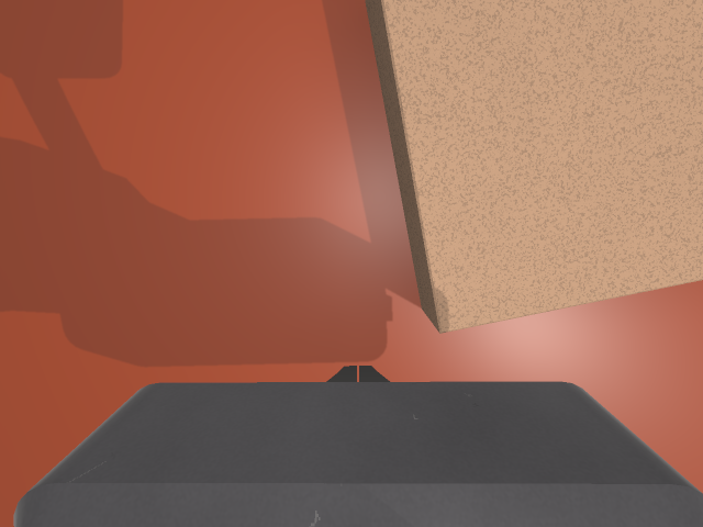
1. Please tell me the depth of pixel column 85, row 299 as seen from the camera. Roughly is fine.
17 cm
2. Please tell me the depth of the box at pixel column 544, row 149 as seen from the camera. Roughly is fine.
13 cm
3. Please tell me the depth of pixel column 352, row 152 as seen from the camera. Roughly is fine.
16 cm
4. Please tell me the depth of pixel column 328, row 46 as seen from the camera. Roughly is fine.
15 cm
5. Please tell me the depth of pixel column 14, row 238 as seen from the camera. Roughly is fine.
17 cm
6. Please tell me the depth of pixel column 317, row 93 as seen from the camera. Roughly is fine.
16 cm
